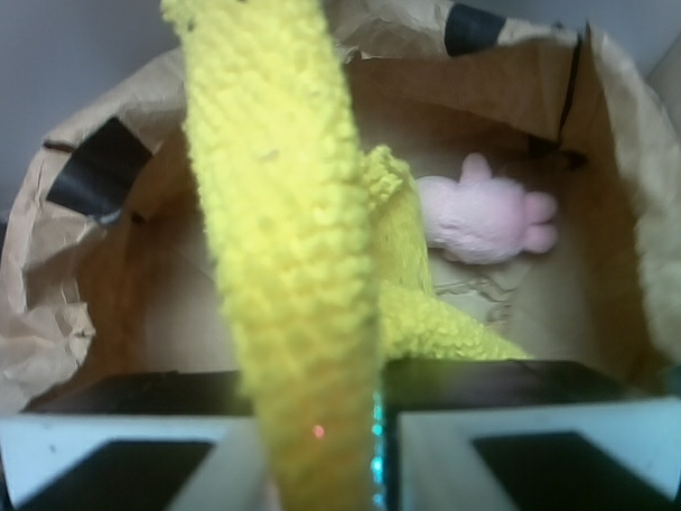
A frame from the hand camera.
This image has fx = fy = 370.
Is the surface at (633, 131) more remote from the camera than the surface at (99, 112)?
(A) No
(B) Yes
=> A
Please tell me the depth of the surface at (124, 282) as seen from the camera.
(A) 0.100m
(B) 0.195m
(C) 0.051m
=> B
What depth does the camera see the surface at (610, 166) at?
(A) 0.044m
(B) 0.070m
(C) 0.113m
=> C
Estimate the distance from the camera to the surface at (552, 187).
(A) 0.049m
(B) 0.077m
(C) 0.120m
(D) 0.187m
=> D
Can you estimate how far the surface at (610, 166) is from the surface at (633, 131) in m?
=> 0.014m.
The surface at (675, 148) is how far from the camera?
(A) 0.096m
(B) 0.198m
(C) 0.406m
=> A
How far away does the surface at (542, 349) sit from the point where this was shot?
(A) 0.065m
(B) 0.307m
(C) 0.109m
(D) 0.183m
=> D
